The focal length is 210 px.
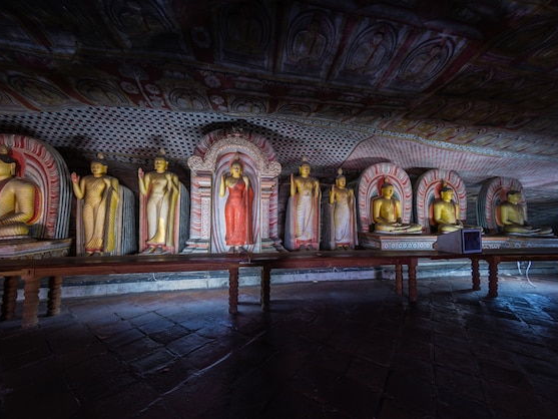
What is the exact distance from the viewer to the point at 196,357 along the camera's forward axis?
1856 mm

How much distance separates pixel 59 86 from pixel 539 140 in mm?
10412

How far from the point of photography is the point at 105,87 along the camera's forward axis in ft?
12.0

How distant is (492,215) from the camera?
6199 millimetres

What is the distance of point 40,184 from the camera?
4.10 m

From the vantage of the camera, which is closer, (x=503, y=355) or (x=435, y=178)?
(x=503, y=355)

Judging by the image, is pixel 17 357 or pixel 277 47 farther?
pixel 277 47

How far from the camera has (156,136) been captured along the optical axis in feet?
16.3

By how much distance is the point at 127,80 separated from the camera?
348cm

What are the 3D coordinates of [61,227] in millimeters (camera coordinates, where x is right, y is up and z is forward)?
(-4008, -326, 4106)

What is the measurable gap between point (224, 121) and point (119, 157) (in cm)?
280

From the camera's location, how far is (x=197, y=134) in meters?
5.03

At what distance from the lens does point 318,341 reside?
6.82 feet

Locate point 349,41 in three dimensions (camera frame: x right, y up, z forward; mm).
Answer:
(933, 2202, 2759)

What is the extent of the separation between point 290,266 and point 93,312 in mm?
2642

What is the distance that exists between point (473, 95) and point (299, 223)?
4.13 metres

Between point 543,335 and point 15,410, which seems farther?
point 543,335

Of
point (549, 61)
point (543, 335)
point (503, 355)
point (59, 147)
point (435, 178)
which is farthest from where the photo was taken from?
point (435, 178)

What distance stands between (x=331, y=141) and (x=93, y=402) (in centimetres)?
570

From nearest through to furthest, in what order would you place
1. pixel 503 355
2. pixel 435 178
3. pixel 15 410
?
pixel 15 410, pixel 503 355, pixel 435 178

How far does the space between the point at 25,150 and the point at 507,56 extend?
8.03 metres

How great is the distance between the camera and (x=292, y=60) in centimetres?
307

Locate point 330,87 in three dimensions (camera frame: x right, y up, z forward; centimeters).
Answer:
(89, 209, 363)
